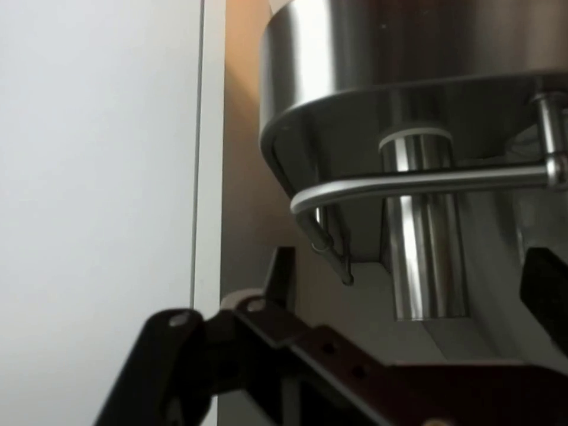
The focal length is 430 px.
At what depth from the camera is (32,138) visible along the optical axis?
364mm

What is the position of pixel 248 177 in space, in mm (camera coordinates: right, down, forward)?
(-31, -31, 385)

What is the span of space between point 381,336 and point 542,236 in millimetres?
448

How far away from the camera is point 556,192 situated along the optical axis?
160 millimetres

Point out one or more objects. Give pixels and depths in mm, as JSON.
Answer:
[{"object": "white cabinet door", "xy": [74, 207], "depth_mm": 340}, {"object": "silver cylinder", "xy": [428, 261], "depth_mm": 171}]

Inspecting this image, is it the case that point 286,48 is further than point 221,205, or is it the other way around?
point 221,205

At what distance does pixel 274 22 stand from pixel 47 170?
0.813ft

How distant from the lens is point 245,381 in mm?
118

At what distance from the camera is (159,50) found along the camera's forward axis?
14.31 inches

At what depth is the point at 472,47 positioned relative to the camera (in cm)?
14.8

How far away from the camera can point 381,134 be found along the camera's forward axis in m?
0.190

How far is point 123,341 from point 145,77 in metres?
0.203

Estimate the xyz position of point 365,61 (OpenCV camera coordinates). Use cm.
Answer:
(3.0, -5.5, 15.6)

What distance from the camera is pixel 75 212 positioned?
33.9 centimetres

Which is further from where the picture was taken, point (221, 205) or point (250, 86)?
point (250, 86)

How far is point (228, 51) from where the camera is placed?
357 mm

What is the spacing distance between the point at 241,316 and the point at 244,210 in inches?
10.32

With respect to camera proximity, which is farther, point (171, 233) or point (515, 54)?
point (171, 233)
